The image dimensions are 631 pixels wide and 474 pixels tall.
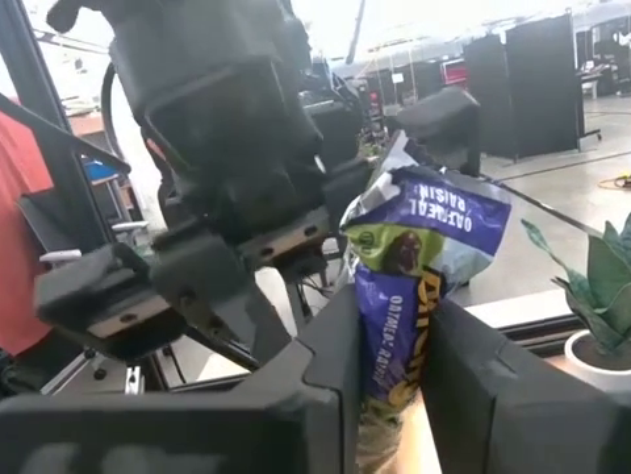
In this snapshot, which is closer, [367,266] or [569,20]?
[367,266]

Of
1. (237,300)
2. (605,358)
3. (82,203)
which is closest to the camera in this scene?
(237,300)

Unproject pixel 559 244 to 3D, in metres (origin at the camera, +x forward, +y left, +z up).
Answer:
(2.918, -1.781, -0.052)

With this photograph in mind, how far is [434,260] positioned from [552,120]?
5799 millimetres

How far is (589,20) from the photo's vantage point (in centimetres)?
463.1

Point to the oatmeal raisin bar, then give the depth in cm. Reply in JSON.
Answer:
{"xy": [410, 263], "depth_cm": 8.6}

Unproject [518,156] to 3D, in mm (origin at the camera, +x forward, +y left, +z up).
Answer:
(5045, -2540, 1013)

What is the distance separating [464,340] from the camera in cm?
7.3

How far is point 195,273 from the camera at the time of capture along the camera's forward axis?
158 millimetres

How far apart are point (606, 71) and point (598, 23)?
1.857 feet

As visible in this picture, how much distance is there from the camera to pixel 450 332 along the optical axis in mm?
78

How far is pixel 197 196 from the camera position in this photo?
160 mm

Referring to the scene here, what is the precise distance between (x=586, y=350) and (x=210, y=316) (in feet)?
1.647

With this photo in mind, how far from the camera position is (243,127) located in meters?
0.149

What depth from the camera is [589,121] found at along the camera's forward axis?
515.2 cm

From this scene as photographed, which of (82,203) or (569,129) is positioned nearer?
(82,203)

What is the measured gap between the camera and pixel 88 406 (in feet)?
0.118

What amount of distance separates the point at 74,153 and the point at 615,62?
598.9 cm
